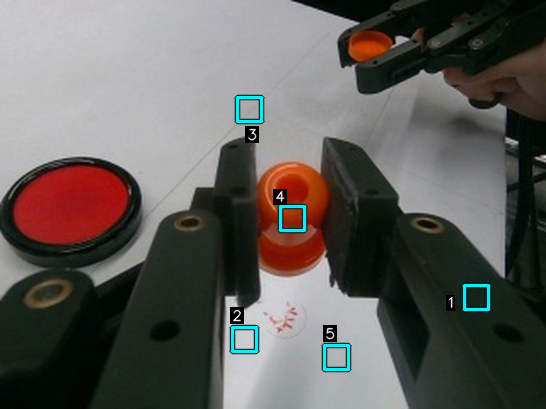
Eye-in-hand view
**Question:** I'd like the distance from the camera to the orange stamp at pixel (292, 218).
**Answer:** About 9.1 cm.

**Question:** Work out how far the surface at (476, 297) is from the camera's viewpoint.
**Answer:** About 5.4 cm.

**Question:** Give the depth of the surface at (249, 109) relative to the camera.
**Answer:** About 29.5 cm.

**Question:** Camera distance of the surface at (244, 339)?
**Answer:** About 17.1 cm.

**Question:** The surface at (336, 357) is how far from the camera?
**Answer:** About 17.3 cm.

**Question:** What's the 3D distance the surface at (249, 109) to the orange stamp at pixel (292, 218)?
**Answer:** About 22.0 cm.

